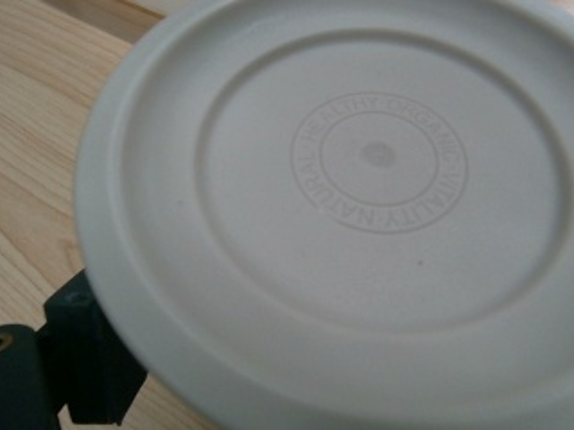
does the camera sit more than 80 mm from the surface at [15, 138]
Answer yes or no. Yes.
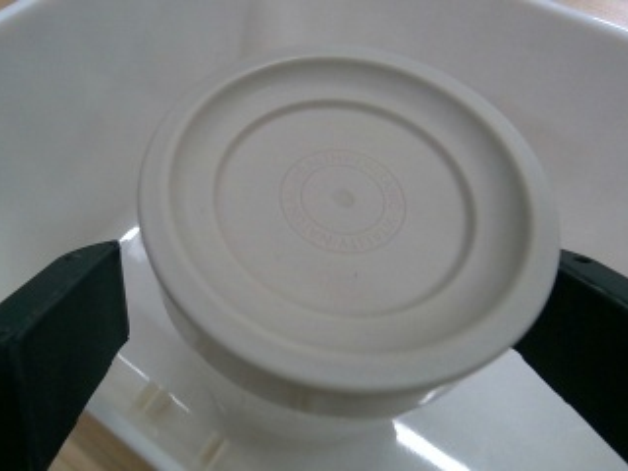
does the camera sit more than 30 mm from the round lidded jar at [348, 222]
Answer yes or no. Yes.
